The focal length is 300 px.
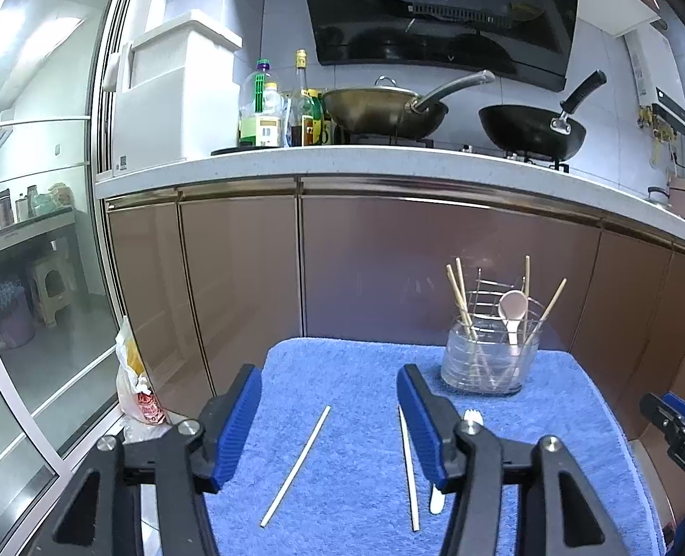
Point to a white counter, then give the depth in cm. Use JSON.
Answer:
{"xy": [381, 161], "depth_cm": 41.4}

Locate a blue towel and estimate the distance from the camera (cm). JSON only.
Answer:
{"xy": [349, 497], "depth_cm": 23.9}

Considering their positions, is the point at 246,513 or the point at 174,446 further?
the point at 246,513

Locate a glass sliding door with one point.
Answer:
[19, 255]

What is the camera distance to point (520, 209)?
15.81 inches

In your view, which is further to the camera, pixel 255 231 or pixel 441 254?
pixel 255 231

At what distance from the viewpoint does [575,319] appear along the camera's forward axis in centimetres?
44.3

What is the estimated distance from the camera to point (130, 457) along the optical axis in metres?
0.056

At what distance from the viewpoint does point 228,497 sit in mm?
225

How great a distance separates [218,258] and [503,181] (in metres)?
0.511

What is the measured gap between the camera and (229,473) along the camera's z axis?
6.5cm

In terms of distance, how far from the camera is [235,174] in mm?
458

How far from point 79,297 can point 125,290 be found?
0.944 feet

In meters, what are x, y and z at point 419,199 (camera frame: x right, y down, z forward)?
(0.118, -0.120, 0.431)

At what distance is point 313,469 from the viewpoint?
273mm

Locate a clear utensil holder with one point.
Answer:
(488, 358)

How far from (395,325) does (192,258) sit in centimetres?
41.2

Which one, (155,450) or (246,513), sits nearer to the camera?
(155,450)

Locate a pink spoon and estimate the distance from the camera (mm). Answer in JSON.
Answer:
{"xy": [513, 307], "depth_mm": 374}

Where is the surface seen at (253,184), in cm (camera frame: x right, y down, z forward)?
(-14.9, -15.9, 46.6)

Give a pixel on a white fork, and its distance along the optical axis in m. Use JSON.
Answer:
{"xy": [435, 499], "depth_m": 0.225}

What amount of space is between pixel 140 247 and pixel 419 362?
62.3cm

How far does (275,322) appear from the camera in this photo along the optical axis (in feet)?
1.807
